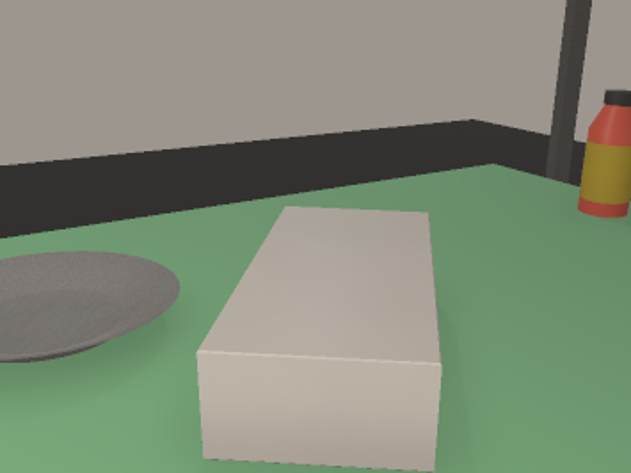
Looking through the camera, the plate located at <31, 306> is about 488 millimeters away.
The z-distance from the camera to the spot at <610, 271> is 563 millimeters.
The real-world distance between the plate located at <31, 306> and the bottle located at <610, 157> is approximately 544 millimeters.
The range from the camera to the box located at <327, 345> is 317 millimeters.
The bottle located at <610, 157> is at a depth of 689 millimeters.
Of the spot at <395, 424> and the spot at <429, 297>, the one with the larger depth is the spot at <429, 297>.
